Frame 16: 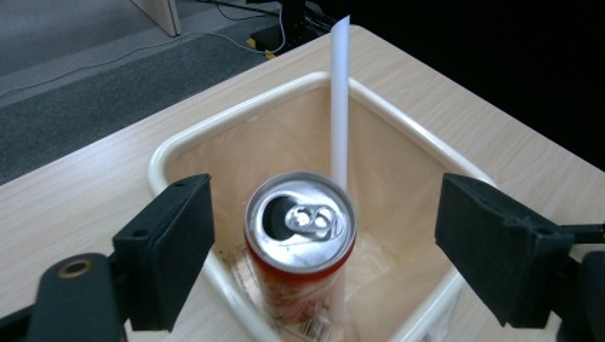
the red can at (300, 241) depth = 15 cm.
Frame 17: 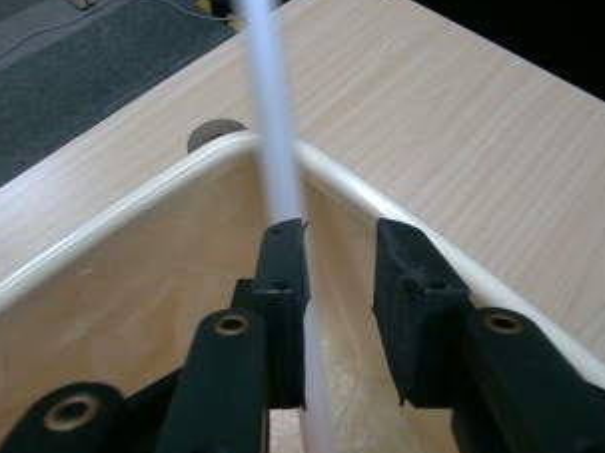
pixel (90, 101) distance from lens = 122 cm.
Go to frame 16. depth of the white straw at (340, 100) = 20 cm.
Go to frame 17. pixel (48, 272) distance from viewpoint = 12 cm.
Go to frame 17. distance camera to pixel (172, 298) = 17 cm.
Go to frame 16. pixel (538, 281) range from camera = 6 cm.
